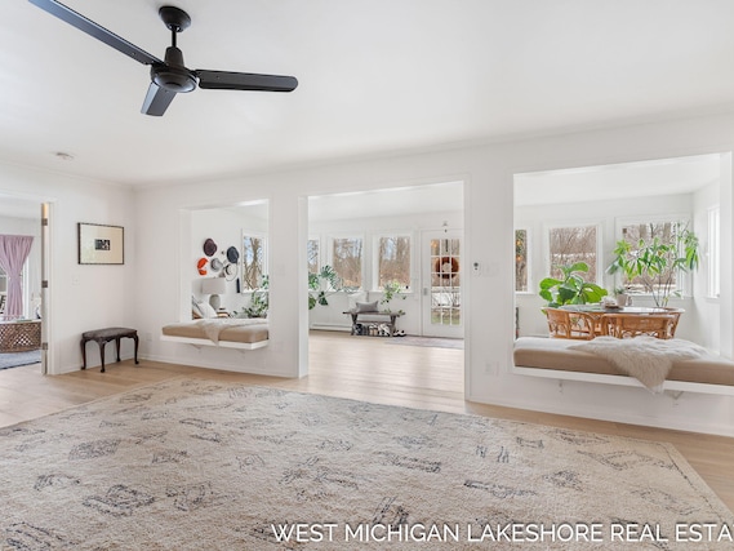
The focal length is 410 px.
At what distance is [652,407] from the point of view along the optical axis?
10.6ft

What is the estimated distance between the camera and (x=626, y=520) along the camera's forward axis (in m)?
1.98

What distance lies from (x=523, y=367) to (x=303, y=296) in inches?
96.9

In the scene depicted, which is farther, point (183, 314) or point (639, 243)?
point (639, 243)

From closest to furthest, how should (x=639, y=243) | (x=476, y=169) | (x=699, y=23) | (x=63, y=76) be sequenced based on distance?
(x=699, y=23), (x=63, y=76), (x=476, y=169), (x=639, y=243)

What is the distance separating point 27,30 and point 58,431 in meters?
2.63

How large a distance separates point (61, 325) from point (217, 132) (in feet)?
10.8

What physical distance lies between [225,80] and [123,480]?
2.23 meters

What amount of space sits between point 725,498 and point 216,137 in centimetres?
423

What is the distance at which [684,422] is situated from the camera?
3163 millimetres

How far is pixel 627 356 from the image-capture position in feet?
10.1

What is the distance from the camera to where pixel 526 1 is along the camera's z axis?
1.85 m

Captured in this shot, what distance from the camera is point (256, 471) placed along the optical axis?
95.4 inches

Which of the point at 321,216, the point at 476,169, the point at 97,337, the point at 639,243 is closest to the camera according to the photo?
the point at 476,169

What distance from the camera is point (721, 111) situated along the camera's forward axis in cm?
303

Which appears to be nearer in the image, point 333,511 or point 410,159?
point 333,511

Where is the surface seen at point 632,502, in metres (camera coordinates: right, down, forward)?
(1.36, 1.16, 2.13)

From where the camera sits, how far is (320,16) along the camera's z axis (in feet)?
6.29

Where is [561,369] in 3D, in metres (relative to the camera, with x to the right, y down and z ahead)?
(1.53, 0.74, 3.26)

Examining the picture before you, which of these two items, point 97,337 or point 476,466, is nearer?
point 476,466

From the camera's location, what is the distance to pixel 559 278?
7.12 meters

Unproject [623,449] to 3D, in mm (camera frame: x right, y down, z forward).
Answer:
(1699, 1154, 2763)

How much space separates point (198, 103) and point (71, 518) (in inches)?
101
